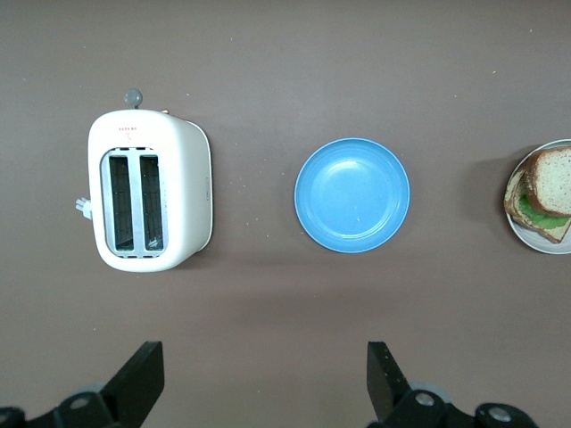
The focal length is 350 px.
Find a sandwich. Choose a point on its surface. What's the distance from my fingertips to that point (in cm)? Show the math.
Where the fingertips would meet: at (266, 348), depth ~ 16.4 cm
Sandwich: at (538, 192), depth ~ 53.1 cm
Ahead = object depth - fingertip depth = 53.1 - 16.4 = 36.7 cm
Right of the fingertips ~ 39.8 cm
Down from the fingertips ~ -10.2 cm
Total distance = sqrt(ahead**2 + right**2 + down**2) = sqrt(36.7**2 + 39.8**2 + (-10.2)**2) = 55.1 cm
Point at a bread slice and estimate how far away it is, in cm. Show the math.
Location: (548, 167)
Opposite edges: (548, 149), (548, 214)
Size in pixels = 214 - 149 = 65 px
Real size ~ 10.2 cm
Distance from the camera = focal length * real size / size in pixels = 350 * 10.2 / 65 = 54.9 cm
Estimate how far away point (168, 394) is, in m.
0.68
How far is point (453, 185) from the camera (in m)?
0.61
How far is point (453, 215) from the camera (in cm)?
62.2
